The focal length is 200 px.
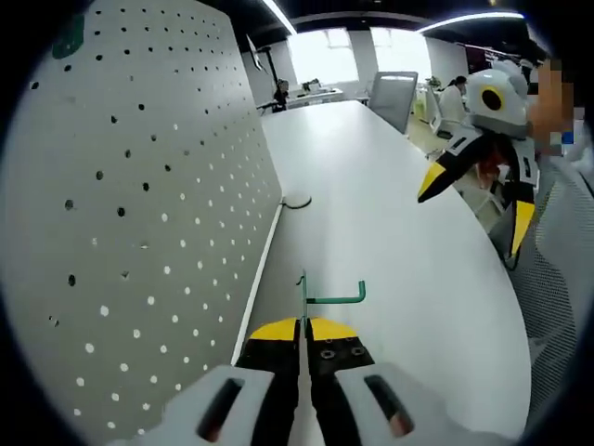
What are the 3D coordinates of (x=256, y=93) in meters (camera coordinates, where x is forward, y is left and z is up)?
(4.075, 1.090, 3.380)

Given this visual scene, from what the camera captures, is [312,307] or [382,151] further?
[382,151]

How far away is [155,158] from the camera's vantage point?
0.341 feet

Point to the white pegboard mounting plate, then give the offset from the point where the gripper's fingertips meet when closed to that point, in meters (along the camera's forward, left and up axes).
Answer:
[130,223], offset (-0.039, 0.099, 0.052)

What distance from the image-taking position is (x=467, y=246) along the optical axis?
207 millimetres

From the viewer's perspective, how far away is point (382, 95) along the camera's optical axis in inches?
34.96

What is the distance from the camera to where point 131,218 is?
86 millimetres

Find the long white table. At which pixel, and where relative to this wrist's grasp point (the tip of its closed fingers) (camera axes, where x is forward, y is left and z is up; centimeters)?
[390,232], offset (14.3, -13.6, 4.2)

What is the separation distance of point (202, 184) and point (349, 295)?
19.3 cm

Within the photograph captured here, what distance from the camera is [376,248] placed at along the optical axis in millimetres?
253

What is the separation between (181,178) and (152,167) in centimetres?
3.0

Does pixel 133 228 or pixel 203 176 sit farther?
pixel 203 176

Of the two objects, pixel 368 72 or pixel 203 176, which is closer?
pixel 203 176

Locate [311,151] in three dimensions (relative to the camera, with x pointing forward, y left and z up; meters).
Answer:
(0.568, -0.036, 0.227)

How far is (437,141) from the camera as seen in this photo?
208.6 cm

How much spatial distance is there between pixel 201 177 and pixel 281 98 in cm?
215.1

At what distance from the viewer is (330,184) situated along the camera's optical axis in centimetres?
40.0

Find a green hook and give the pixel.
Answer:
(336, 300)

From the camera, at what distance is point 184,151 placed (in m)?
0.13

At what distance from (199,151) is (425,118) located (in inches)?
180.25
